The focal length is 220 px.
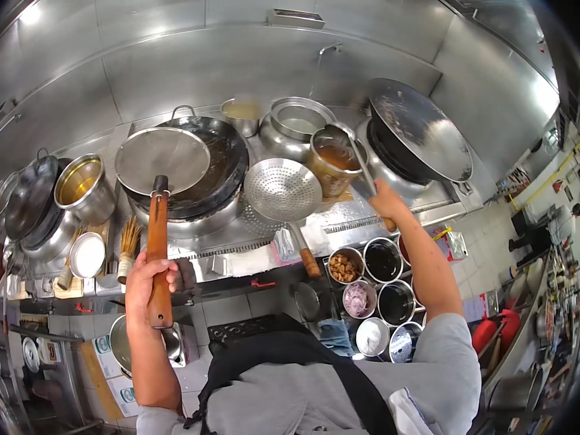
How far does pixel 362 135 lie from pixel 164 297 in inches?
45.12

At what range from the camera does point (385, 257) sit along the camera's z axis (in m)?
0.731

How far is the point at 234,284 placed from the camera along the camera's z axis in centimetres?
118.4

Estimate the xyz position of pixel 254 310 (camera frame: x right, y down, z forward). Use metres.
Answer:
(-0.232, 0.616, 1.371)

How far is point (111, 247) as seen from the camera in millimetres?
647

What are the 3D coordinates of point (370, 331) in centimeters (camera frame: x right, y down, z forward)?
(26.4, 36.2, 61.6)

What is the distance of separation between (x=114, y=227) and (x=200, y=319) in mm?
842

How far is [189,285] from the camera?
0.574 m

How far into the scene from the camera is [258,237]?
2.618ft

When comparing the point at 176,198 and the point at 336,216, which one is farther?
the point at 336,216

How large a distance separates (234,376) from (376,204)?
1.486ft

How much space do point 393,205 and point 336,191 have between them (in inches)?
17.37

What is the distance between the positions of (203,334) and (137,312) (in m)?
1.121

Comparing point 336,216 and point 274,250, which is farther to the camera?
point 336,216

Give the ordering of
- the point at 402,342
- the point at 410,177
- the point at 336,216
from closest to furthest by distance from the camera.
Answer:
the point at 402,342 → the point at 336,216 → the point at 410,177

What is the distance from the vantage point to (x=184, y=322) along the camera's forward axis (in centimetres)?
120.5

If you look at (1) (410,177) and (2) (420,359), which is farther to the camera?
(1) (410,177)

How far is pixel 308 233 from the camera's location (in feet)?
2.297

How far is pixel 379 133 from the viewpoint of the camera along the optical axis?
1.013 metres

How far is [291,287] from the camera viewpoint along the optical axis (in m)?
1.449

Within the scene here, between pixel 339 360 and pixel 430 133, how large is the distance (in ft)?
4.402

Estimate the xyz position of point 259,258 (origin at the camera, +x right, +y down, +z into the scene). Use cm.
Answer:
(-9.7, 12.9, 69.8)

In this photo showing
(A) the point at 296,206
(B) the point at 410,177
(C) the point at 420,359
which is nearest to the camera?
(C) the point at 420,359
